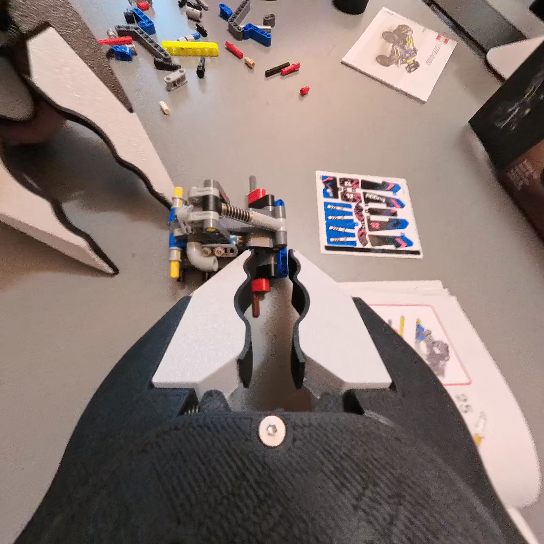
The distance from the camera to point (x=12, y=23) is 10.2 centimetres.
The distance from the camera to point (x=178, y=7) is 25.8 centimetres.
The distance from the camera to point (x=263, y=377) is 14.3 centimetres.
